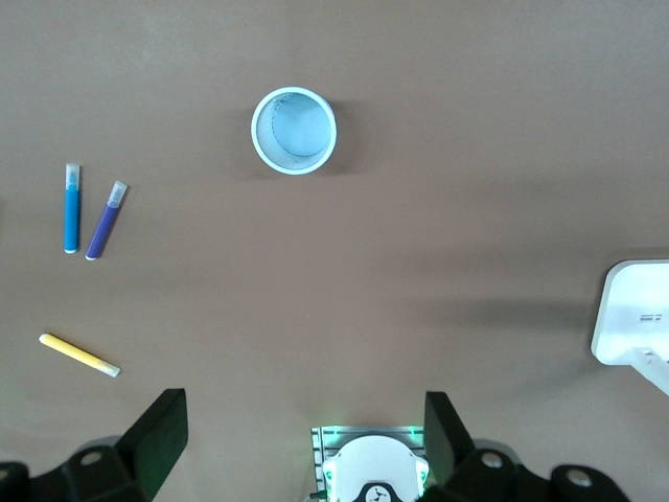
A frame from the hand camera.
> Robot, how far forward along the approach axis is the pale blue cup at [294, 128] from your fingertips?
Approximately 377mm
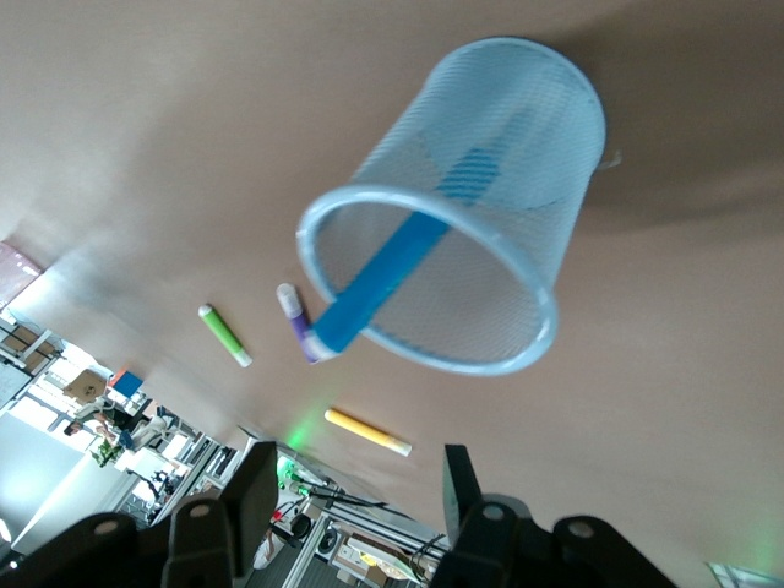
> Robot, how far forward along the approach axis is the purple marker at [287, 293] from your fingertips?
Approximately 265mm
